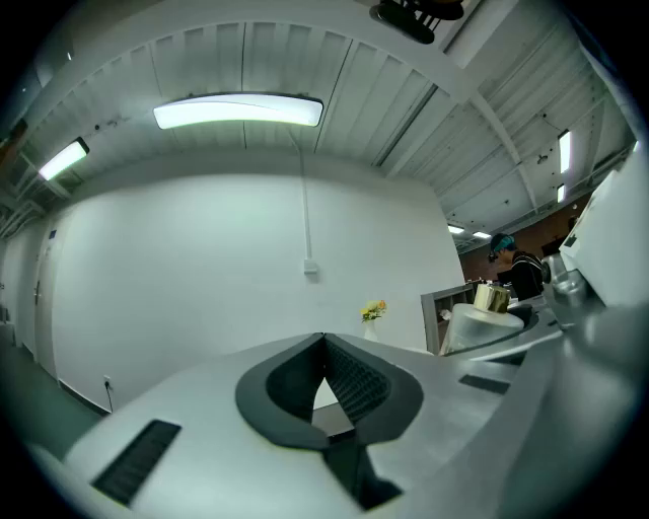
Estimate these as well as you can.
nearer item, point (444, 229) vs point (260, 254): Point (260, 254)
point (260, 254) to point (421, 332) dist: 1.451 m
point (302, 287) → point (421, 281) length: 1.081 m
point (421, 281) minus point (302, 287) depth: 0.289 m
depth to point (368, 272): 1.150 m
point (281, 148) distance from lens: 1.284 m
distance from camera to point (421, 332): 1.135 m
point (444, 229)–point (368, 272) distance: 1.351 m
